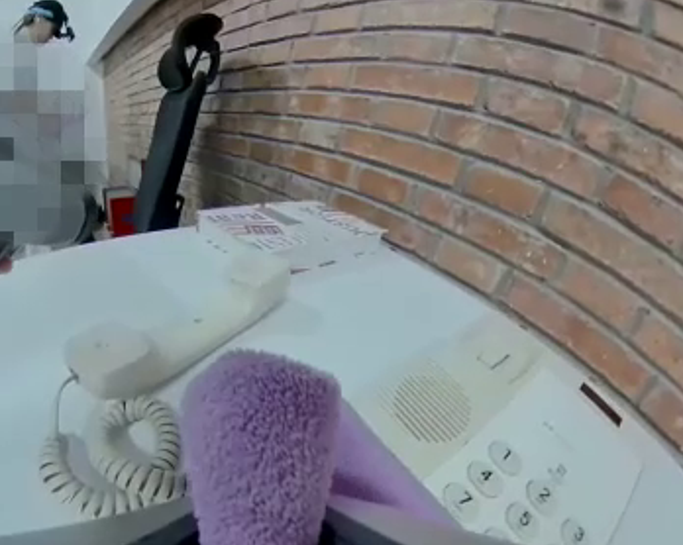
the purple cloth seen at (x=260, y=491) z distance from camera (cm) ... 5
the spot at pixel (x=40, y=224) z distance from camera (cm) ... 8
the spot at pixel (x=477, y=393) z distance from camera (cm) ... 17
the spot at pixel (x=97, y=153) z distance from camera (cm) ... 207
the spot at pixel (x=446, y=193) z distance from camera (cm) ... 47
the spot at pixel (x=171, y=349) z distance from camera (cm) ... 17
